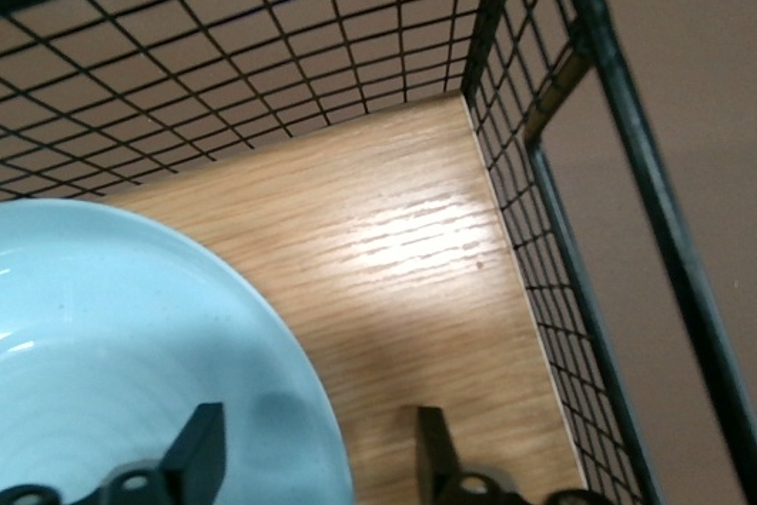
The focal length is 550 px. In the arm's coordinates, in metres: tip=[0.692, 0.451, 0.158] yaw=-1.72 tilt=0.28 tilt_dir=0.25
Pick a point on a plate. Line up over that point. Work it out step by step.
Plate: at (70, 328)
Where the gripper would land: (325, 435)
Gap right in the image ≈ -0.084 m
Gap up in the image ≈ 0.032 m
Image right, in the arm's axes = (cos(yaw), sin(yaw)) = (cos(-1.72), sin(-1.72)) = (-0.149, -0.989)
Image up, in the arm's axes = (-sin(yaw), cos(yaw)) = (0.989, -0.149)
Move = gap right × image right + gap up × image up = -0.084 × (-0.149, -0.989) + 0.032 × (0.989, -0.149) = (0.044, 0.078) m
Target = tip + move = (0.692, 0.451) + (0.044, 0.078) = (0.736, 0.529) m
Distance to move = √(0.044² + 0.078²) = 0.090 m
Lined up already (within 0.02 m)? 0.090 ≥ 0.02, so no
